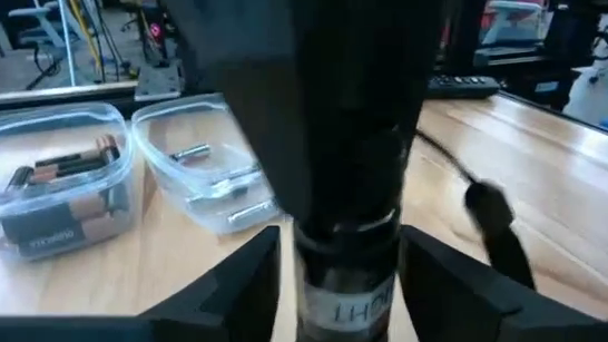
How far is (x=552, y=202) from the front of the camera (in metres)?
0.24

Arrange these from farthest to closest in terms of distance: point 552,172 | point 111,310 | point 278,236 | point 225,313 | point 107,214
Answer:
point 552,172, point 107,214, point 111,310, point 278,236, point 225,313

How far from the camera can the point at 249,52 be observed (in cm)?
6.2

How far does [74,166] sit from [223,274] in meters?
0.24

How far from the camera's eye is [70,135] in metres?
0.34

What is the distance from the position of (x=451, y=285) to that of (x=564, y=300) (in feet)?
0.47

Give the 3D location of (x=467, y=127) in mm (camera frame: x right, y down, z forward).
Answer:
(163, -43, 360)

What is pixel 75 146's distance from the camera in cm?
31.6

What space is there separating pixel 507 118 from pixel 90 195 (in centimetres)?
38.7

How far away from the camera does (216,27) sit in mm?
62

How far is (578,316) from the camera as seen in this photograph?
0.06 metres

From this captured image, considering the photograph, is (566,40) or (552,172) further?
(566,40)

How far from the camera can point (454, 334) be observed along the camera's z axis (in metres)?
0.07

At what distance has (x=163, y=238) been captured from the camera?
0.21 m

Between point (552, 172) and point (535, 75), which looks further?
point (535, 75)

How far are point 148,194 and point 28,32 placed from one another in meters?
4.14

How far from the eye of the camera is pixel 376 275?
0.09m

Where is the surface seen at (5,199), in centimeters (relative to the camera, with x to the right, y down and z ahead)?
(-15.3, 1.5, 18.3)

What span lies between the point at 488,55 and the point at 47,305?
1.970 ft

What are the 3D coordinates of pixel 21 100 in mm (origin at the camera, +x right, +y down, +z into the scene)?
(-320, -79, 407)

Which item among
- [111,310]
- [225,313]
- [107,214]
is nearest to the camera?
[225,313]

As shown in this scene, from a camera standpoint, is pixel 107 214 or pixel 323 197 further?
pixel 107 214

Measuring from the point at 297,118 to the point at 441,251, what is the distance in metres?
0.05
